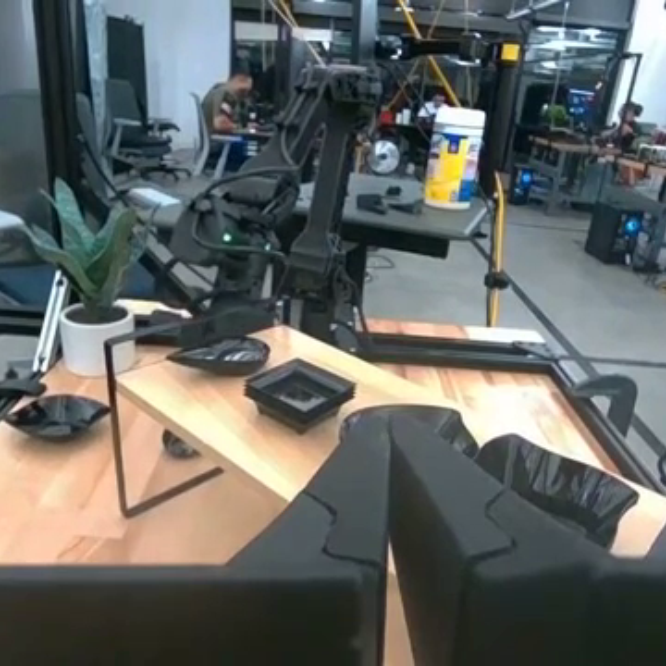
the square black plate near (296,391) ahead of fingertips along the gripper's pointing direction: 32.2 cm
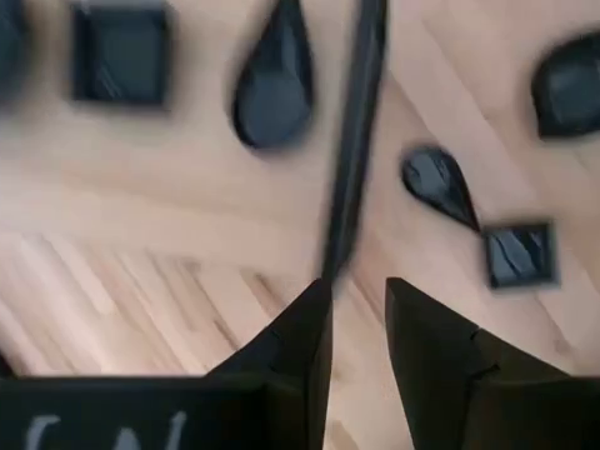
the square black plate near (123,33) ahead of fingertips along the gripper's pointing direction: 16.2 cm
